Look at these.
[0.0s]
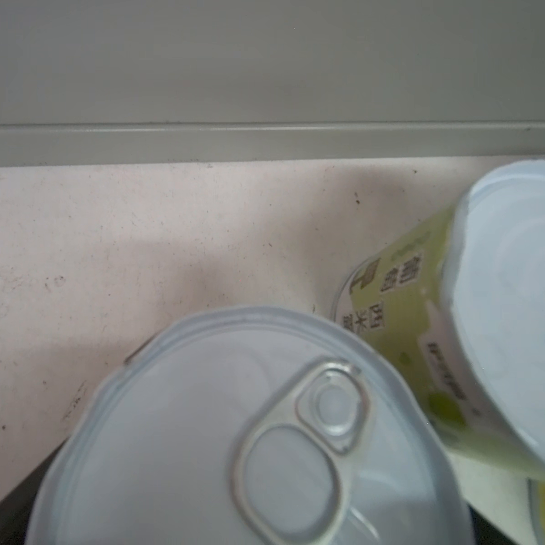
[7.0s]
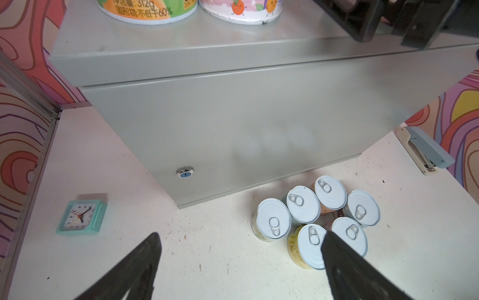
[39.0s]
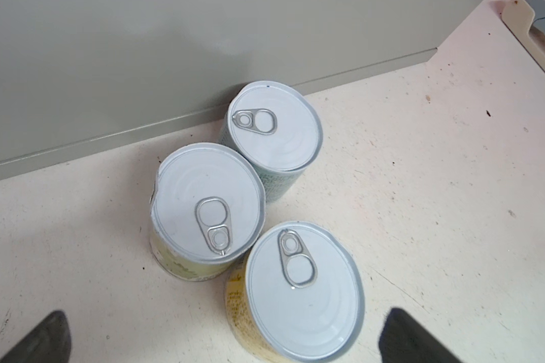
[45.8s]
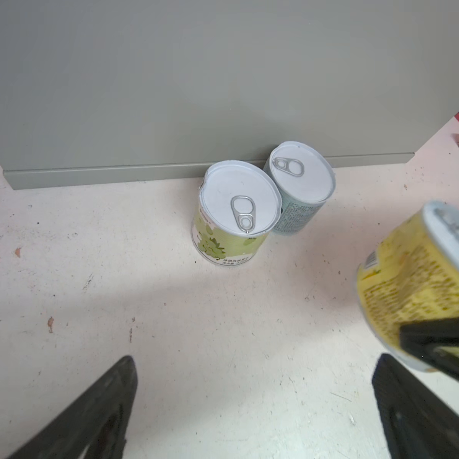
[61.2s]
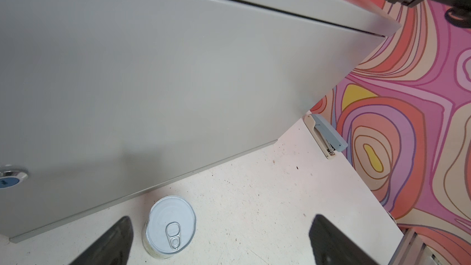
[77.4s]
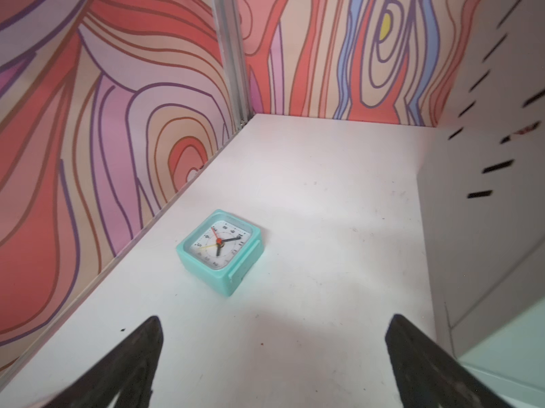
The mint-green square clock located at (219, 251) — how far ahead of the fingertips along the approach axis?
10.5 cm
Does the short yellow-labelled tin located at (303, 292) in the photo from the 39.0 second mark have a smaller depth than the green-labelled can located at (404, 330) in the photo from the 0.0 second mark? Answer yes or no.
no
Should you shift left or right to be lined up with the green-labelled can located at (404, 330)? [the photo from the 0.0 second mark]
right
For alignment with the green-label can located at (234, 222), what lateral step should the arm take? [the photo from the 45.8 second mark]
left: 1.4 cm
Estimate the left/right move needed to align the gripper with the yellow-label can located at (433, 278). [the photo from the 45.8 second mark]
right: 9.2 cm
